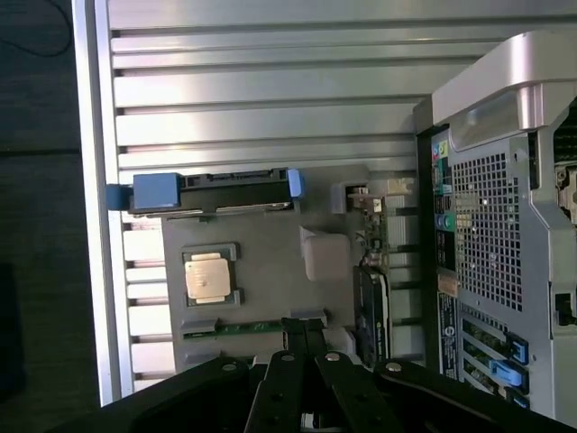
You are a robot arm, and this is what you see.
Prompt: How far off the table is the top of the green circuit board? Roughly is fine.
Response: around 35 mm

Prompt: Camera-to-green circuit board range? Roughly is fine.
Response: around 359 mm

